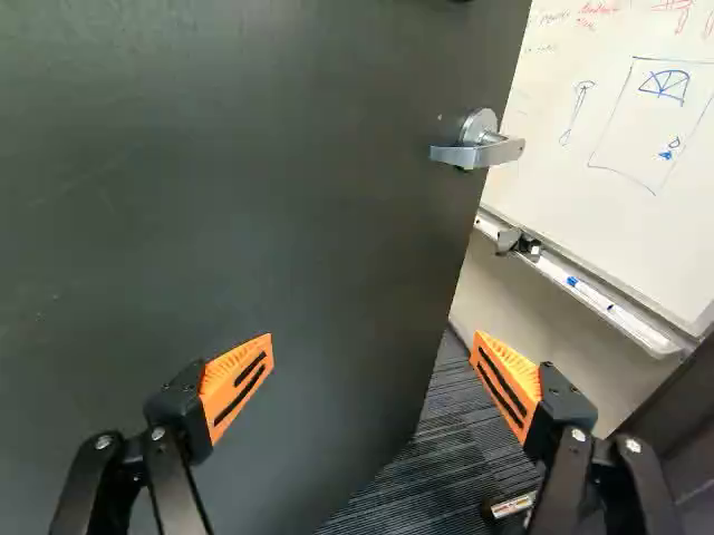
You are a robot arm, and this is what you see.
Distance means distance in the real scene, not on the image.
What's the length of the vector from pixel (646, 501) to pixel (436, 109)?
388 millimeters
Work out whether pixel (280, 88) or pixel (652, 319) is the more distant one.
Pixel (652, 319)
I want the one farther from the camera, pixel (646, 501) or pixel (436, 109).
Pixel (436, 109)
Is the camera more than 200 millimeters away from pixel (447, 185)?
Yes
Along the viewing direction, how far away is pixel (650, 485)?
83 millimeters
